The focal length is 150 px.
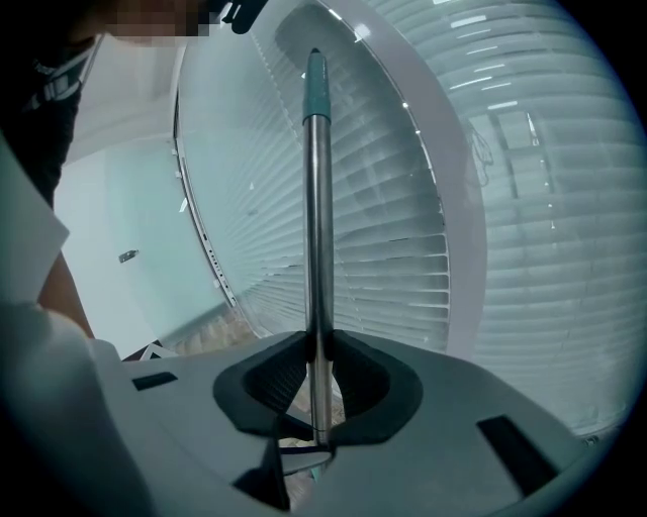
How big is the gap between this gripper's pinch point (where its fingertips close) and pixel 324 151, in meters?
0.125

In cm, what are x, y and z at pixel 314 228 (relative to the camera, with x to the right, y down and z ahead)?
(-0.5, -1.7, 9.5)

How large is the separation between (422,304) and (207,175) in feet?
2.547

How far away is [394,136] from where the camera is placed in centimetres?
12.3

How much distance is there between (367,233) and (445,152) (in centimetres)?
12.4

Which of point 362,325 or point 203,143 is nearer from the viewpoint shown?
point 362,325

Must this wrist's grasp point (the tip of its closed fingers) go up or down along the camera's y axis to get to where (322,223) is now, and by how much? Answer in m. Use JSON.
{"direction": "up", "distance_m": 0.073}

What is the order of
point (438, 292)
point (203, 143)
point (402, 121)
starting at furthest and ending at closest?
point (203, 143)
point (438, 292)
point (402, 121)

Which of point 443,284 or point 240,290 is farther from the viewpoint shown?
point 240,290

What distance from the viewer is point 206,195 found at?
1.889 ft

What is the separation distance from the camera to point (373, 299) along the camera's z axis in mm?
232

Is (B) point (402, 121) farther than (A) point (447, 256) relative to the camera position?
No

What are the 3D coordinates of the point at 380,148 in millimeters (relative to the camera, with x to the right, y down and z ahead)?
(61, -114, 138)

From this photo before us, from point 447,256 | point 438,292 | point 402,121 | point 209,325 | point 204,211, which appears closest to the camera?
point 402,121

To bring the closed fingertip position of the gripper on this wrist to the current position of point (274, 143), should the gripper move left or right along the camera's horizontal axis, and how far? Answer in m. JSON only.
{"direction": "left", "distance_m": 0.080}

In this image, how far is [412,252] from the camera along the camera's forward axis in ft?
0.538

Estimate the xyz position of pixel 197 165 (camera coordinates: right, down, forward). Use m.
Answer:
(-0.593, -0.429, 0.535)

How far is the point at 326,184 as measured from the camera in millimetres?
94

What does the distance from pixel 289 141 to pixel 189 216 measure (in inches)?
78.06

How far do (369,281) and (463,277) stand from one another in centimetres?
12.6

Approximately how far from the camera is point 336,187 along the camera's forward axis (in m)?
0.193

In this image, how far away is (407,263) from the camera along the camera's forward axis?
0.173 metres

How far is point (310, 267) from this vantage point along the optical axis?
0.319 ft

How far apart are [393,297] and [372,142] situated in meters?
0.200

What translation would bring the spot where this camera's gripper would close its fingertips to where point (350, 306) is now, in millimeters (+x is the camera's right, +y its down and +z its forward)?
(57, 41, 167)

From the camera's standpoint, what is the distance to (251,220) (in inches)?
15.16

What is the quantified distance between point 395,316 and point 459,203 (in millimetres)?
183
